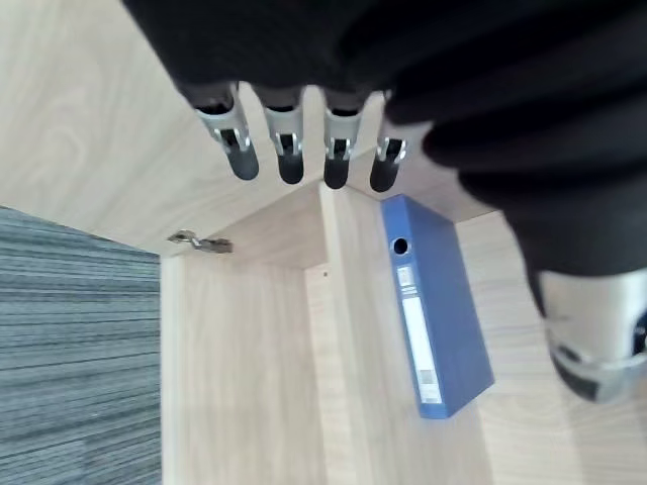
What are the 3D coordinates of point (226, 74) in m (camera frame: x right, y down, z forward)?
(-0.021, -0.036, 0.062)

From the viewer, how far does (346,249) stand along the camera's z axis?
0.331 m

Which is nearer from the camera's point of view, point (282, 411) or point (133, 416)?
point (133, 416)

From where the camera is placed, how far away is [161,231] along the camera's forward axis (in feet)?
1.491

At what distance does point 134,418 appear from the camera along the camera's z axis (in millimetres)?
503

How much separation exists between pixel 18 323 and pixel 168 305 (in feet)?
0.650

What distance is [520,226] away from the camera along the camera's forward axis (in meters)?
0.143

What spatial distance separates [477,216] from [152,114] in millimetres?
487

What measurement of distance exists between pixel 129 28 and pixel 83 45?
3.8 cm

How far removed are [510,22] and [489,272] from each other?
49.2cm

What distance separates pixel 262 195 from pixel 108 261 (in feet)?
1.217

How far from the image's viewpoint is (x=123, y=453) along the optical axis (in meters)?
0.480

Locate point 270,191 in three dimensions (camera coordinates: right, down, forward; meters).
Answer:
(-0.066, -0.066, 0.337)

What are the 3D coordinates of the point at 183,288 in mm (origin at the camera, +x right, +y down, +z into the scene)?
(-268, 69, 554)

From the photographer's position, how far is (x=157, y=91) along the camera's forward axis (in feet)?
0.708

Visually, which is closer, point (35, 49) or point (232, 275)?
point (35, 49)

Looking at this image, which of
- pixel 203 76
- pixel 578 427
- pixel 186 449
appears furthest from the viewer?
pixel 186 449

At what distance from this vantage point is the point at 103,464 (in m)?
0.458

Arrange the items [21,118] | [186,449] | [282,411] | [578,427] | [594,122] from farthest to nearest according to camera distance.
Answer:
[282,411] > [186,449] > [578,427] > [21,118] > [594,122]

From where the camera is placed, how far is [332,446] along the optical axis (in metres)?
0.667

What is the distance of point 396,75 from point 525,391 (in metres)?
0.541

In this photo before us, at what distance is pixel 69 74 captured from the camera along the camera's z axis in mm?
204

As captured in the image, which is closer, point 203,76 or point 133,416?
point 203,76
